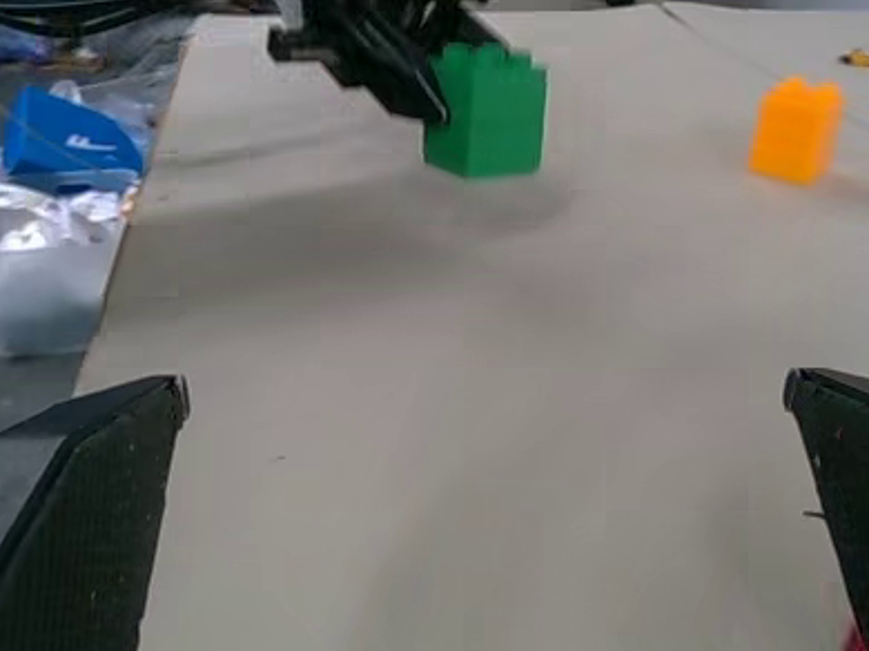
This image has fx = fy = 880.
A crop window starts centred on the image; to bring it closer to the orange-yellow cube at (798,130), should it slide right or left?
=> right
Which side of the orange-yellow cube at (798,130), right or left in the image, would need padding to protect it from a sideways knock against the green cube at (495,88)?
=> left
